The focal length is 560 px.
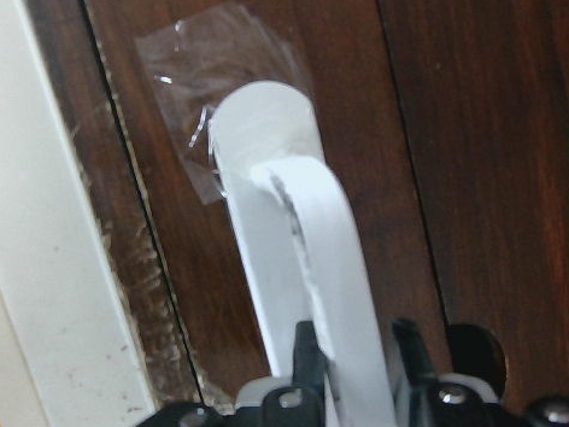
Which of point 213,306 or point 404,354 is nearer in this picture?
point 404,354

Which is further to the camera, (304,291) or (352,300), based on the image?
(304,291)

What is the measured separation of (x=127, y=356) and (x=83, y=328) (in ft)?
0.046

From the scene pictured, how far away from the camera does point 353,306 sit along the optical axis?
13.2 centimetres

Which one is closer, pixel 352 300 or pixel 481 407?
pixel 481 407

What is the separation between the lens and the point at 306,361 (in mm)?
126

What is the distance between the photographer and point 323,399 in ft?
0.387

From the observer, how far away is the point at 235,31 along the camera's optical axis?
15.1cm

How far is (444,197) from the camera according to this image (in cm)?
17.7

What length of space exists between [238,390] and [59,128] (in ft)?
0.283

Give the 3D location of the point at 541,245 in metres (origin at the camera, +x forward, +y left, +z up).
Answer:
(0.189, -0.088, -0.011)

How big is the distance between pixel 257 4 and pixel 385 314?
0.323 feet

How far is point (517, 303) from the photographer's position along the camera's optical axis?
18.9 centimetres

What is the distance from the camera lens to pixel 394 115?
0.168 meters

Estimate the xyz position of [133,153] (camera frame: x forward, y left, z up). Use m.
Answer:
(0.148, 0.039, 0.015)

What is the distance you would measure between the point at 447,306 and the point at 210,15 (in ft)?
0.378

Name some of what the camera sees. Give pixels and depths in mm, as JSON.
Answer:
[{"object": "white bar", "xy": [283, 182], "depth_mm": 138}]

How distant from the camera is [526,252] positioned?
188 mm
